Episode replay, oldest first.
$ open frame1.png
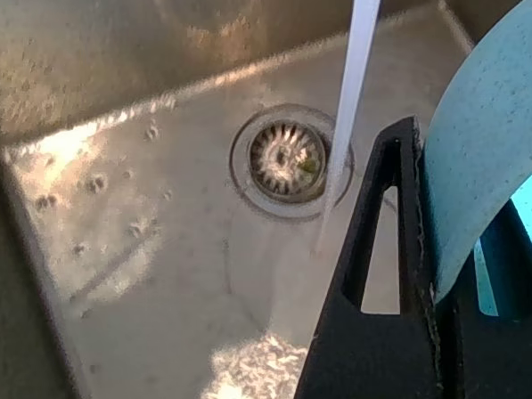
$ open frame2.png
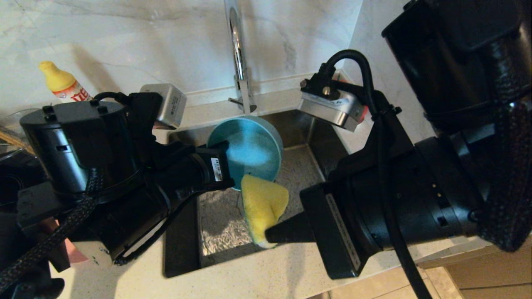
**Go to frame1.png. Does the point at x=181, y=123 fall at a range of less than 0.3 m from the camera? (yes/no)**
no

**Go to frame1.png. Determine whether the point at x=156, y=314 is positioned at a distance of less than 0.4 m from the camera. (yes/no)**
no

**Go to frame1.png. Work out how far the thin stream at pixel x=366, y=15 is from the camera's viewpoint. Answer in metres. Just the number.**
0.241

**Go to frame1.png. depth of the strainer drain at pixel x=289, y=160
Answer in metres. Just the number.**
0.535

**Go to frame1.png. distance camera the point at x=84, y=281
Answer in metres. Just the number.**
0.495

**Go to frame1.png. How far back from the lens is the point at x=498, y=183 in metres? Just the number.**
0.083

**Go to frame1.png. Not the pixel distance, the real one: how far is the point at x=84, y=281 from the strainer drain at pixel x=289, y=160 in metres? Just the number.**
0.197

